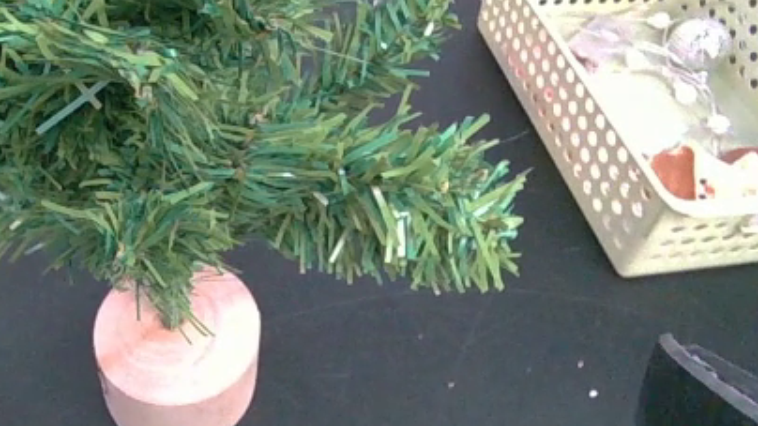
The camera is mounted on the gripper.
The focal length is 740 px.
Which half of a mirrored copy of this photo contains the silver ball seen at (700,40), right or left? left
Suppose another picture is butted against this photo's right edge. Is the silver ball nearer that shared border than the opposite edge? yes
